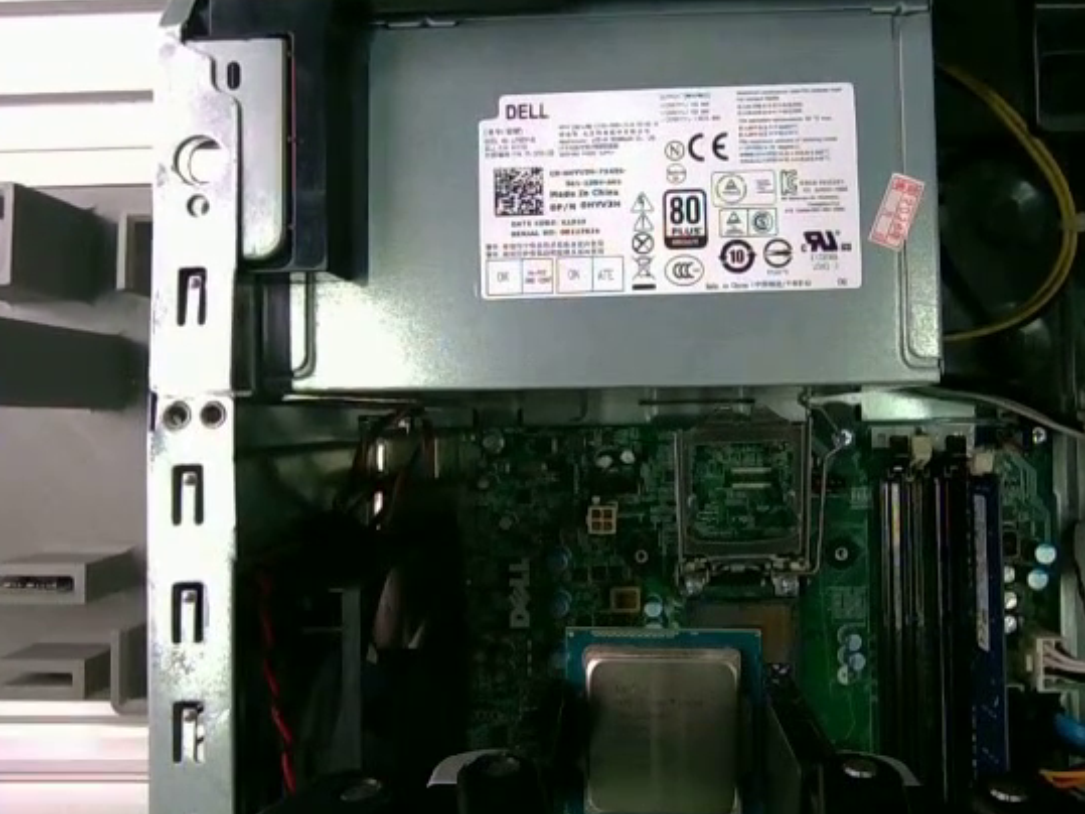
<question>Estimate the real-world distance between the green circuit board seen at (580,547) and the grey metal power supply box seen at (618,184).</question>
<answer>6.8 inches.</answer>
<question>Width of the grey metal power supply box seen at (618,184) please.</question>
<answer>3.1 inches.</answer>
<question>In the real world, how long is the grey metal power supply box seen at (618,184)?</question>
<answer>4.5 inches.</answer>
<question>Is the green circuit board seen at (580,547) or the grey metal power supply box seen at (618,184) the nearer one?</question>
<answer>The grey metal power supply box.</answer>
